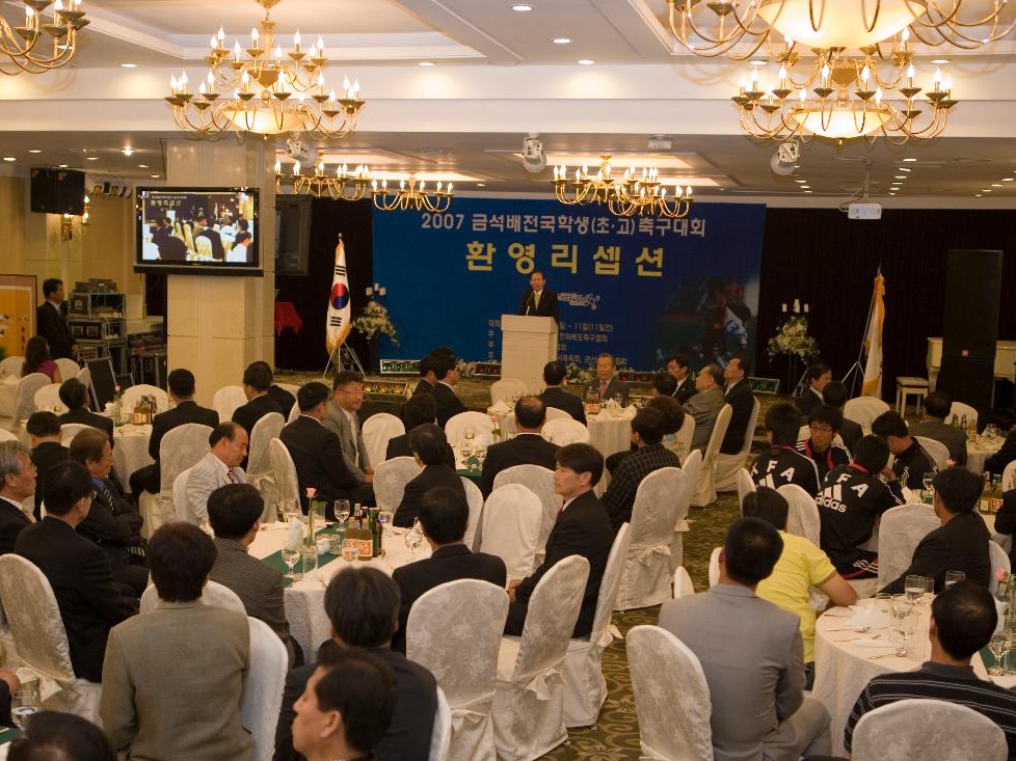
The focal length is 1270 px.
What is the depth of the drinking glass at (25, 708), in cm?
373.6
